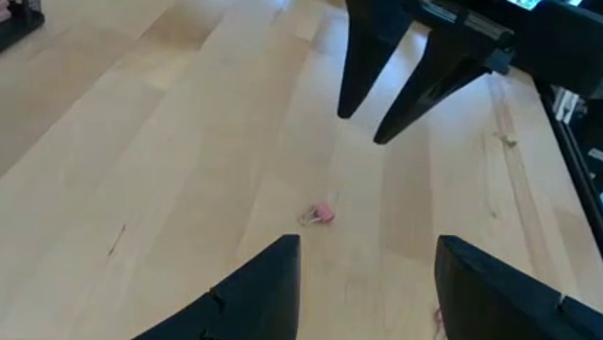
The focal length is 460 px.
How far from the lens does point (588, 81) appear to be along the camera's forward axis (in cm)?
19.0

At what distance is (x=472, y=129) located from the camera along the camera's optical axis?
495 mm

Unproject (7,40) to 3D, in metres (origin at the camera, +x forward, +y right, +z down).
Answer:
(0.329, -0.208, -0.092)

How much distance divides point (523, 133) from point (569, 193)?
8.9 cm

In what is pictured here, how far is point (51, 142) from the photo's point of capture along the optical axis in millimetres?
289

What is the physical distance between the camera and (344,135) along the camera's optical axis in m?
0.405

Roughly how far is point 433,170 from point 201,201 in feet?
0.726

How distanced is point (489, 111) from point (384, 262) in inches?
11.95

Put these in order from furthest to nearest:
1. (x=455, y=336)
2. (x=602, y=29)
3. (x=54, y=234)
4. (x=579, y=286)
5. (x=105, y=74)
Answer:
1. (x=579, y=286)
2. (x=105, y=74)
3. (x=54, y=234)
4. (x=602, y=29)
5. (x=455, y=336)

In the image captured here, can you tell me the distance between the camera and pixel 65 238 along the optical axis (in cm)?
25.0

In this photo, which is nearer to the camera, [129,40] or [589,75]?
[589,75]

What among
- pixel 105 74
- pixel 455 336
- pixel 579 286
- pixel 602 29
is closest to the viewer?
pixel 455 336

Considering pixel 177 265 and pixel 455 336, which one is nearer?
pixel 455 336

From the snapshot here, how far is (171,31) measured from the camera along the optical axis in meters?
0.418

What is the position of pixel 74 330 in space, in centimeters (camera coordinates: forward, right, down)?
(22.0, -10.9, 7.7)

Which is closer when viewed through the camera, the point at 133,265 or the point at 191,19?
the point at 133,265

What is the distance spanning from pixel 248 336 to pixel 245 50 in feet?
1.327

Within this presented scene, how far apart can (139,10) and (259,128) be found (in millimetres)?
169

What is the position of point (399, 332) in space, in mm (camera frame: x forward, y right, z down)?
(288, 63, 103)

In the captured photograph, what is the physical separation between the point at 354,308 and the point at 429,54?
0.522 ft

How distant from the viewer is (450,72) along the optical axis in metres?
0.252

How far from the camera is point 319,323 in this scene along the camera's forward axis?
272 mm

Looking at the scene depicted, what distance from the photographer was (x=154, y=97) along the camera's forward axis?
1.156 ft
